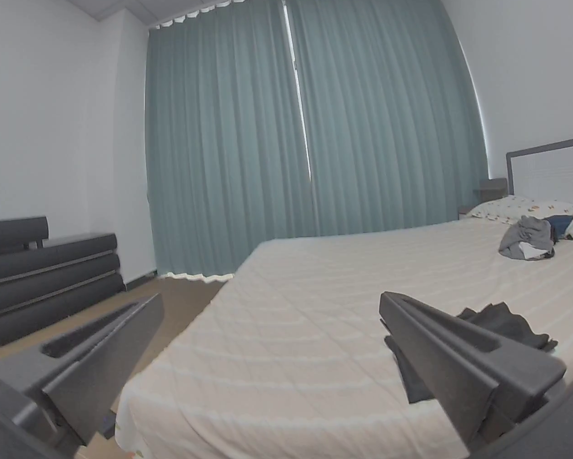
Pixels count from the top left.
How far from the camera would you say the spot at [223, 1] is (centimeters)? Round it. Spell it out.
one hundred seventy-four centimetres

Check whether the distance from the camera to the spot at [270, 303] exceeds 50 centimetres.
yes

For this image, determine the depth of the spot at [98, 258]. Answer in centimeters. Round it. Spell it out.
one hundred sixty-six centimetres

